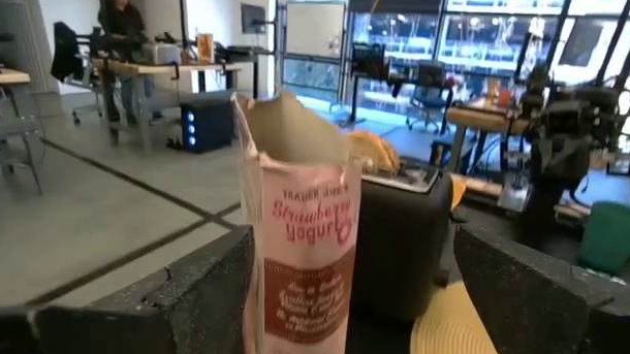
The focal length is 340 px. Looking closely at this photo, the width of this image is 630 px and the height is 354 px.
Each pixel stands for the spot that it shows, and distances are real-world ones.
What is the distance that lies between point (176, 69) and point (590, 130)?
3076 mm

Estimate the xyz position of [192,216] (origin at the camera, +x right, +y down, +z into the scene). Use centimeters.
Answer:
(-81.1, 26.1, 223.6)

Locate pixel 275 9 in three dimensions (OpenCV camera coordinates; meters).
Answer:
(-0.539, -2.272, 4.575)

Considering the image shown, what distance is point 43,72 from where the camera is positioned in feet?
13.333

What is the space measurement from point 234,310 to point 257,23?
172.05 inches

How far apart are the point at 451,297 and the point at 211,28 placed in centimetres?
422.8

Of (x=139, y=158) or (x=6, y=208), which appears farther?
(x=139, y=158)

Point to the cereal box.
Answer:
(301,252)

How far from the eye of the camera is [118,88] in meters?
3.403

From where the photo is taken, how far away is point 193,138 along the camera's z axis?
329.1 centimetres

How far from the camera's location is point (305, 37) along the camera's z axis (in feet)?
15.917

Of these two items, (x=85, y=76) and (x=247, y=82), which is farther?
(x=247, y=82)

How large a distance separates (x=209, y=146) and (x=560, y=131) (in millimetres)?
3243

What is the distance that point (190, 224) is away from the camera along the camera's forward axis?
2.138 meters

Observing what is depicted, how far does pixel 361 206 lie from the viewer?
0.374 metres

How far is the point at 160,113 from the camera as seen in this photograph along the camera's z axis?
3.668 metres

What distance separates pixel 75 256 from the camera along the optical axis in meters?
1.783

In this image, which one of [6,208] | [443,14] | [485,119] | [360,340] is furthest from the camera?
[443,14]
